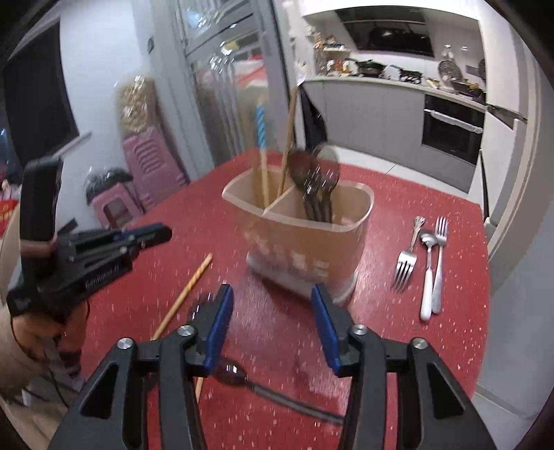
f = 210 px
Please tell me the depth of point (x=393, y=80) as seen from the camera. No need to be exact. 1.20 m
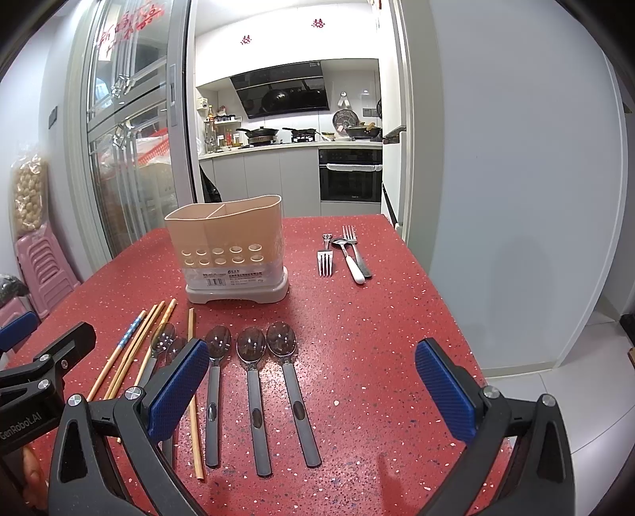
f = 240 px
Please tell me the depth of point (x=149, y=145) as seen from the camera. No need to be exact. 0.70 m
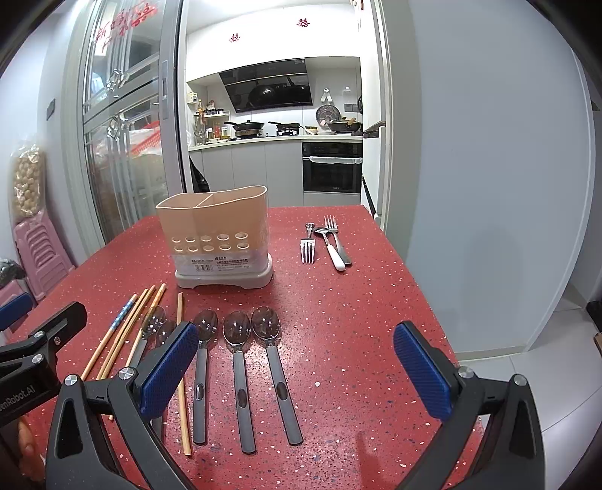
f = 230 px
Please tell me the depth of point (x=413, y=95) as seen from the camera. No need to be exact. 0.37 m
